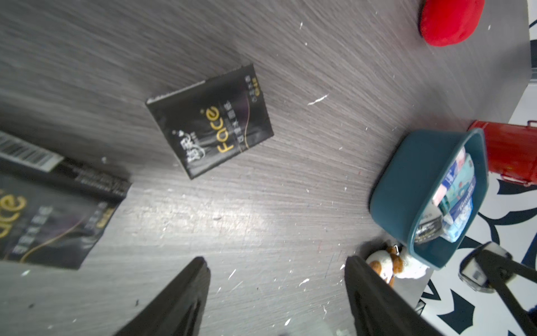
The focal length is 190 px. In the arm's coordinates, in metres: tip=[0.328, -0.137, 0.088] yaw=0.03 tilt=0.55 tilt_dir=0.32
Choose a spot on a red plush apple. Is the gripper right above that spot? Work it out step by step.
Red plush apple: at (450, 18)
Going straight down, the gripper lands at: (227, 203)
Error right in the image ≈ 0.228 m
Error up in the image ≈ 0.147 m
Image right, in the arm's axes = (cos(yaw), sin(yaw)) = (cos(0.03), sin(0.03)) = (1.000, 0.030)
Image up, in the arm's axes = (-sin(yaw), cos(yaw)) = (-0.030, 1.000)
Move = error right · image right + error up · image up = 0.228 · (1.000, 0.030) + 0.147 · (-0.030, 1.000) = (0.224, 0.154) m
Target = tip + move = (0.328, -0.137) + (0.224, 0.154) = (0.552, 0.017) m
Distance to move = √(0.224² + 0.154²) = 0.272 m
Lined up (within 0.02 m)? 0.272 ≥ 0.02, so no
